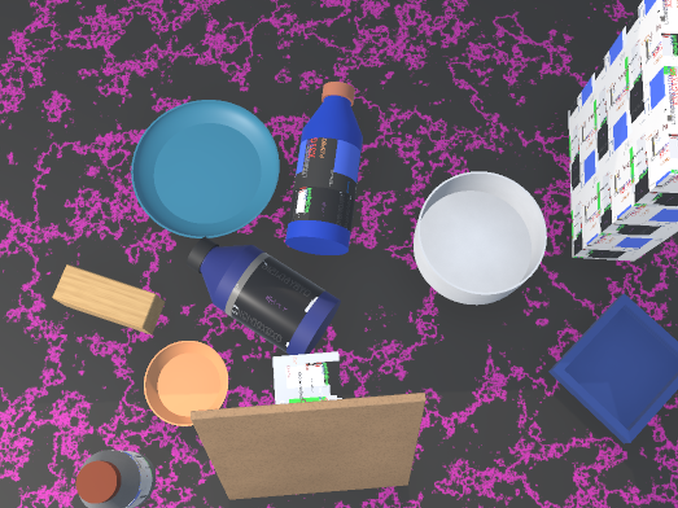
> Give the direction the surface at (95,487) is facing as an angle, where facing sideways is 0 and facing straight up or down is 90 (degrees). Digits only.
90
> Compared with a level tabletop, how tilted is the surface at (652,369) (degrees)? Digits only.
0
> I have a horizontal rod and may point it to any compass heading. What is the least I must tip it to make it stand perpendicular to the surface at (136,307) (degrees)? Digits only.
90
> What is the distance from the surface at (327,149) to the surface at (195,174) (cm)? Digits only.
13.5
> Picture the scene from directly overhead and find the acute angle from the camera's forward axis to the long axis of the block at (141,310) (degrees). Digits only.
74
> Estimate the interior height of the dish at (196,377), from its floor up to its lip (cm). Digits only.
1.4
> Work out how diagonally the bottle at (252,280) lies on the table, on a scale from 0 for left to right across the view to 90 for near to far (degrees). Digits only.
33
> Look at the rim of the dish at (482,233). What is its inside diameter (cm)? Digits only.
10.7
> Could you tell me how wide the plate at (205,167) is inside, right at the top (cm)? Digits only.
13.4
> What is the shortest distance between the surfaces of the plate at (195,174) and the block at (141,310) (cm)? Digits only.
5.9
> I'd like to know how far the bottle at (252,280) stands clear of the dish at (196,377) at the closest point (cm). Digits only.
3.2
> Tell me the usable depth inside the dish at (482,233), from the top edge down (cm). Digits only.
4.3
